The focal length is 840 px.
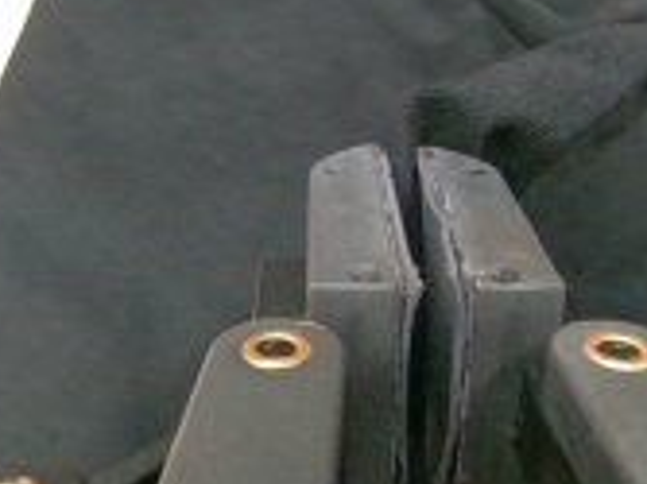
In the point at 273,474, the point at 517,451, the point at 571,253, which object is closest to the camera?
the point at 273,474

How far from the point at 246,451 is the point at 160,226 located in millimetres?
116

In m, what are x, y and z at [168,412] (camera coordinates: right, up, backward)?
(-0.028, -0.031, -0.156)

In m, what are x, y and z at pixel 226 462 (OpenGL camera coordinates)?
(-0.007, -0.015, -0.061)

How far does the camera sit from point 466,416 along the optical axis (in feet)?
0.28

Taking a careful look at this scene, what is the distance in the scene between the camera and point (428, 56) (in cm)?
18.7

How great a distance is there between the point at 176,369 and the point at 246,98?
0.199ft

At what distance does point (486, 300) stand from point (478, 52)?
119 mm

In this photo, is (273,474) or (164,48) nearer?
(273,474)

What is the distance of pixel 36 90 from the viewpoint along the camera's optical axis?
18.3 centimetres

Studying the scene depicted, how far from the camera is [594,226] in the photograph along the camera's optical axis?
0.17 meters

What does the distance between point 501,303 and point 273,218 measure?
0.10 m

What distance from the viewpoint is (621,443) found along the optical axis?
6.2 cm

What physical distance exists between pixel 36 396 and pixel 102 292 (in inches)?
0.91

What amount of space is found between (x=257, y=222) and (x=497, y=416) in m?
0.10

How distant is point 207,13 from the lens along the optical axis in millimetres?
188

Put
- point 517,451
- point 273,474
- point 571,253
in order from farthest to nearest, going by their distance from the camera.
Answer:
point 571,253 > point 517,451 > point 273,474

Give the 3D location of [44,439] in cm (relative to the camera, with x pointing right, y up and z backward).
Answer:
(-4.9, -3.5, -15.2)

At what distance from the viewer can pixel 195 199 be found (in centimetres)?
17.6

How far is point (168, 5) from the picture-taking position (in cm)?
18.8

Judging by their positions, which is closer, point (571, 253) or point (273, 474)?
point (273, 474)

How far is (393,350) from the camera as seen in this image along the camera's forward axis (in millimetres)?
82
